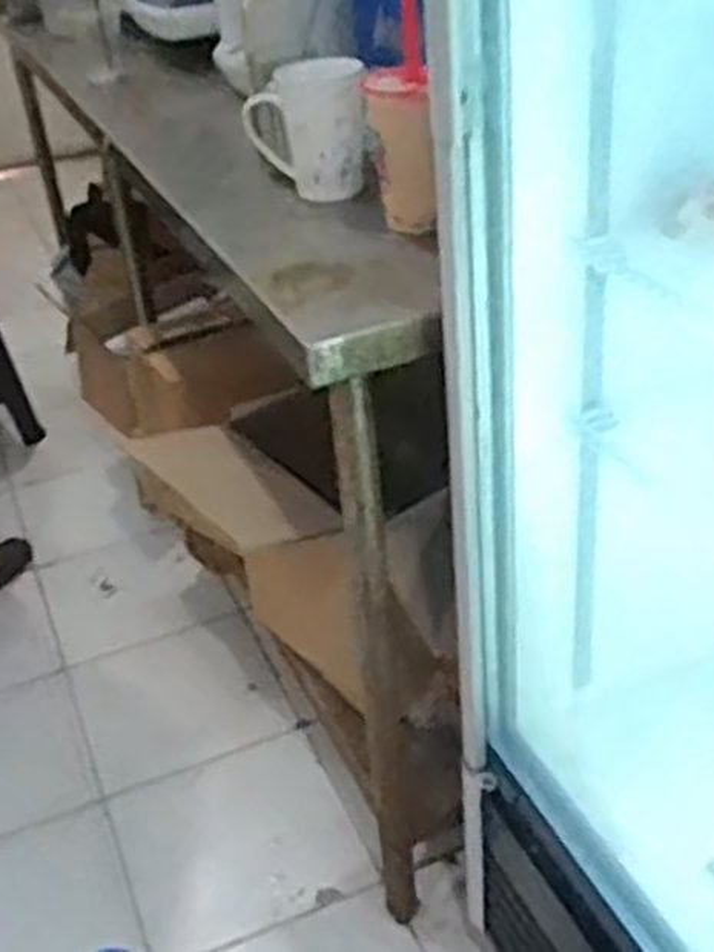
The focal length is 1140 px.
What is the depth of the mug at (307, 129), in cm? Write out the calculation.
Endpoints: (308, 58), (309, 202)
Physical size: about 14.7 cm
Size in the image = sqrt((309 - 308)^2 + (202 - 58)^2) = 144 px
Depth = focal length * physical size / size in the image = 1140 * 14.7 / 144 = 116.4 cm
